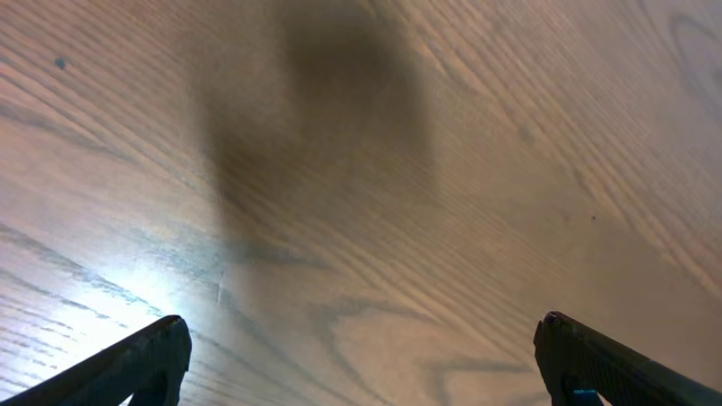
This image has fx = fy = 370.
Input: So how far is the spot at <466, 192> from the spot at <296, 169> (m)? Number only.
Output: 0.145
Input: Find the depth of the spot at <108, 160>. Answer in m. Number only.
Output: 0.214
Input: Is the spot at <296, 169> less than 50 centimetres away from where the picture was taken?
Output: yes
